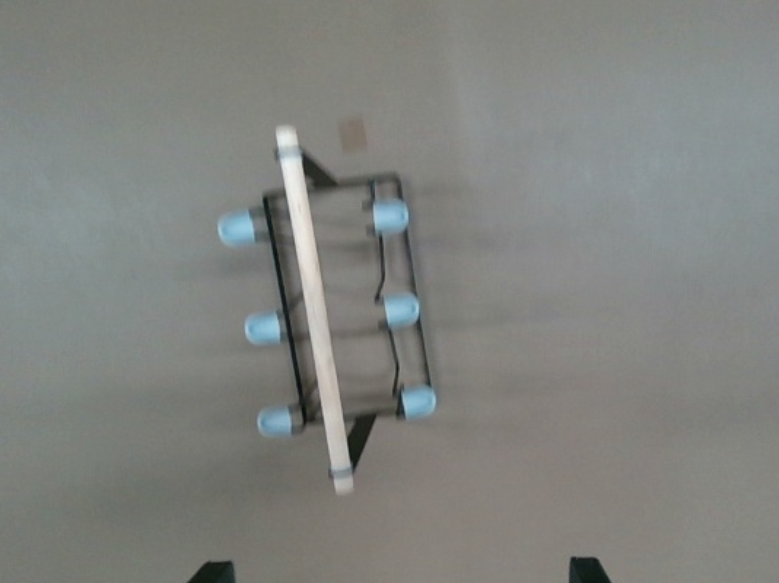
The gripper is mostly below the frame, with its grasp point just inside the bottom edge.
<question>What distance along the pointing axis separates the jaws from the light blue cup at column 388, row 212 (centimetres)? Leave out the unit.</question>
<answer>24.7</answer>
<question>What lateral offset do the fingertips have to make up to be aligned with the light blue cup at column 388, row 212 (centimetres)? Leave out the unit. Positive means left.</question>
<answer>2.7</answer>
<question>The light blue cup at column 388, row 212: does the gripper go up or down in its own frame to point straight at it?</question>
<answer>up</answer>
